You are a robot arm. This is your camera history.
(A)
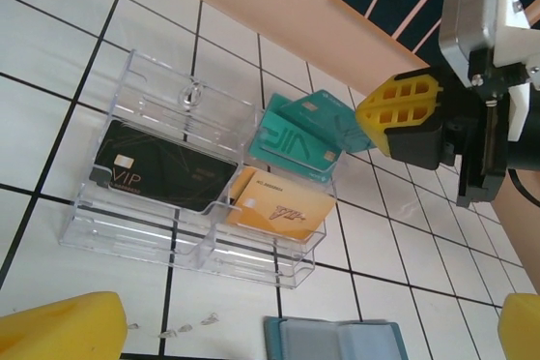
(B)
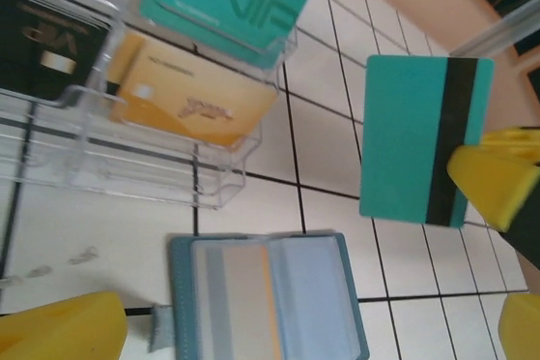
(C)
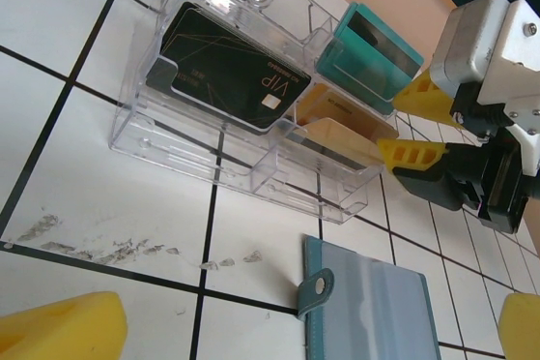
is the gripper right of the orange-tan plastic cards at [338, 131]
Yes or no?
no

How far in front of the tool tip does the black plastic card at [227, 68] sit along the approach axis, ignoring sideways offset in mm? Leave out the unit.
161

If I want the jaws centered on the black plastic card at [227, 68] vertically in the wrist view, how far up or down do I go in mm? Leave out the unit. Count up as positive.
26

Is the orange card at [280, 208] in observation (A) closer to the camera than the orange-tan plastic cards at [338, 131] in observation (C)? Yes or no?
no

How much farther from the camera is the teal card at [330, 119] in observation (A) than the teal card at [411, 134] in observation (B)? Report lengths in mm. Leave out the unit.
134

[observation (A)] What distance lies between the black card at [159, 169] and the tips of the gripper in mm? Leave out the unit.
211

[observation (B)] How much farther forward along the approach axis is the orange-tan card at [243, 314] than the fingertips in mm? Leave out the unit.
110

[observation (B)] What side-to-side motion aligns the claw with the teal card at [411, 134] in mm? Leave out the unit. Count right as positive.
47

